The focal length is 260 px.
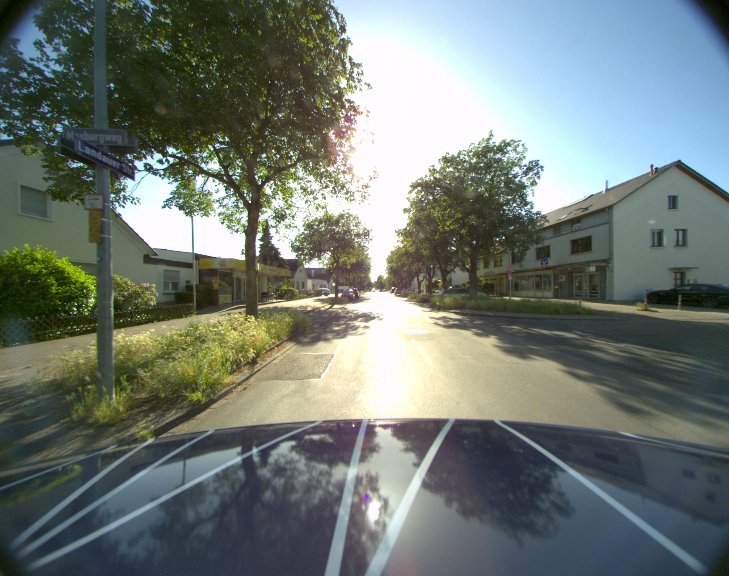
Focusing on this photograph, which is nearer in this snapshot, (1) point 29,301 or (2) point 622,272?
(1) point 29,301

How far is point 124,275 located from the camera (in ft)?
41.5

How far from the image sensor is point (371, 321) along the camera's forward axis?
41.7 ft

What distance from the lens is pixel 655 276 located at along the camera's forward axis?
19.4 m

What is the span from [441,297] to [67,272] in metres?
20.7

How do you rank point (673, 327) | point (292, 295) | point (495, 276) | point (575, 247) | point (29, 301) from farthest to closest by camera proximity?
point (495, 276)
point (292, 295)
point (575, 247)
point (673, 327)
point (29, 301)

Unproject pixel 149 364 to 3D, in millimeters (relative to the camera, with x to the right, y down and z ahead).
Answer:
(-4057, 1370, 4804)

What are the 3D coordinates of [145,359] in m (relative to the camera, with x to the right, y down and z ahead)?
(-4.27, 1.32, 4.96)

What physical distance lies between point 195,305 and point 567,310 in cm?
2089

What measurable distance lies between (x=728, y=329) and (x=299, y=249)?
26.9 metres

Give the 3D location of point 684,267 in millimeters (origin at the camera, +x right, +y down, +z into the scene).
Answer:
(23844, -1723, 19157)

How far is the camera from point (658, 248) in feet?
63.8

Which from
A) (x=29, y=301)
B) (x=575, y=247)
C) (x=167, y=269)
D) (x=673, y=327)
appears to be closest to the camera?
(x=29, y=301)

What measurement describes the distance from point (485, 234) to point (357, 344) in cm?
1371

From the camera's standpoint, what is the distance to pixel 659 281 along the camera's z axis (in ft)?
63.9

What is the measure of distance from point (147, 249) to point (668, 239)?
35259mm

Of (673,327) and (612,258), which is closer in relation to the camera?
(673,327)

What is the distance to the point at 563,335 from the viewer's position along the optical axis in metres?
8.34

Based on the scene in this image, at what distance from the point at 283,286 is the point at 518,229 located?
100 feet

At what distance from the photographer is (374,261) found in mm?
53605

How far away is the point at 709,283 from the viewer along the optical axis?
1959cm

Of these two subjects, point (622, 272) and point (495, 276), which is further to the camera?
point (495, 276)

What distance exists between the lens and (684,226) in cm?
1947
